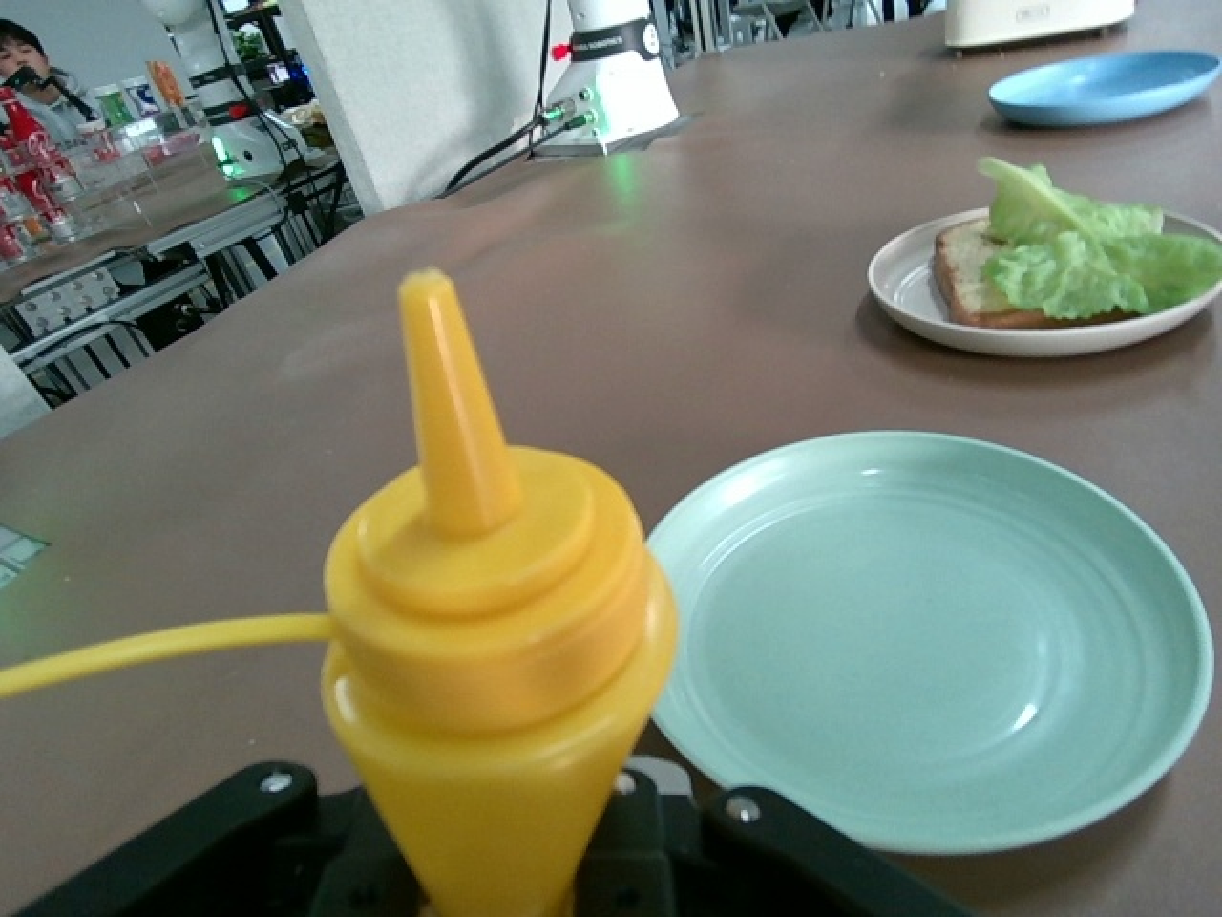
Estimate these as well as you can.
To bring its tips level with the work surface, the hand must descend 0.103 m.
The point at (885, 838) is 0.023 m above the work surface.
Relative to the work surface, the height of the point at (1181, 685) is 0.020 m.
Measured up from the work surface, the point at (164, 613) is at 0.000 m.
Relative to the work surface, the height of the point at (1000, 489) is 0.017 m.
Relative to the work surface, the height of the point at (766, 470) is 0.024 m.
